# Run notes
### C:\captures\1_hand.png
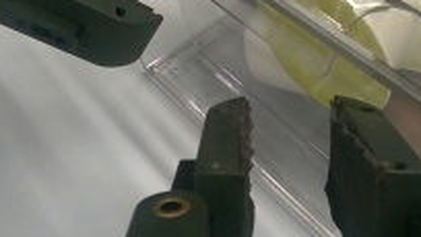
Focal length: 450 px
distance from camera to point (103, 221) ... 8 inches
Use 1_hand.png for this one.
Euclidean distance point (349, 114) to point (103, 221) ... 5 inches
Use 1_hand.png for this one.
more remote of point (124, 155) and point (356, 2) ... Point (124, 155)
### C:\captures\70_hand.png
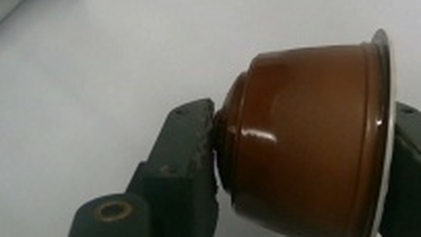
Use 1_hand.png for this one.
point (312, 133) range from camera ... 8 inches
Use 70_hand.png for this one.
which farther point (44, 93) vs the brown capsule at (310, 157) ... Point (44, 93)
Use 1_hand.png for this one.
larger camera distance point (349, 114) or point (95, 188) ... Point (95, 188)
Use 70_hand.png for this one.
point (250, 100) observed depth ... 4 inches
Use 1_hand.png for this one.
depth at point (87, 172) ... 8 inches
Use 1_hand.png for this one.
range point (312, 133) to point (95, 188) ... 4 inches
